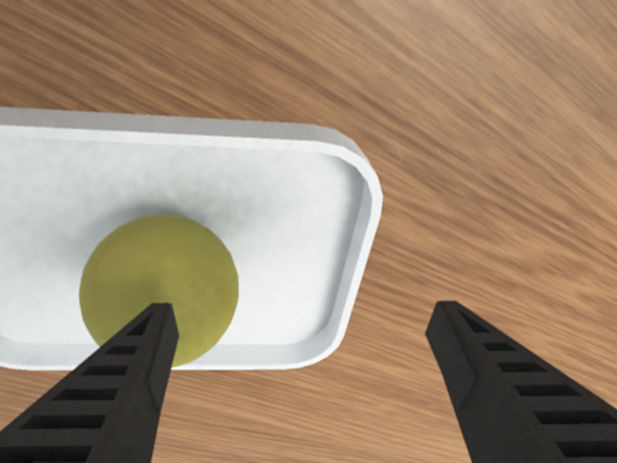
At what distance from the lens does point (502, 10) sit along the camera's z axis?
5.61 inches

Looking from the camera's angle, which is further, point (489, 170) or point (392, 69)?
point (489, 170)

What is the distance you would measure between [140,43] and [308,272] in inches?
5.34

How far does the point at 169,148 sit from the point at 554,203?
0.640 ft

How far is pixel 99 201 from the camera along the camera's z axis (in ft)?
0.532

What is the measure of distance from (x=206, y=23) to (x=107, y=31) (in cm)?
3.6

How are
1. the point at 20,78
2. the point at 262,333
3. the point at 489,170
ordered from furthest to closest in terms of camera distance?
the point at 262,333, the point at 489,170, the point at 20,78

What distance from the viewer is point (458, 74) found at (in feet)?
0.508

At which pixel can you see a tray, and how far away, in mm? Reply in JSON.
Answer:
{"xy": [56, 200], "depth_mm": 159}

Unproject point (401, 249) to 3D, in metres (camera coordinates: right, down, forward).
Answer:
(0.051, 0.010, 0.209)

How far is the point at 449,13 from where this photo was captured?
0.140 m

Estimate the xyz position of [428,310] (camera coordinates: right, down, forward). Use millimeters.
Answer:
(77, 51, 245)

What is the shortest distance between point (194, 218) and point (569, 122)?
0.177 metres

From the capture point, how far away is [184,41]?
0.132 m

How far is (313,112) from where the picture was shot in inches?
6.10

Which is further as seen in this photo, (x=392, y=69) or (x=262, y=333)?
(x=262, y=333)

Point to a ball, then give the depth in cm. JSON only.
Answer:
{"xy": [161, 275], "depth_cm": 12.6}

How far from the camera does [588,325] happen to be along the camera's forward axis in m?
0.276

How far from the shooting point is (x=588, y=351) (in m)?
0.298
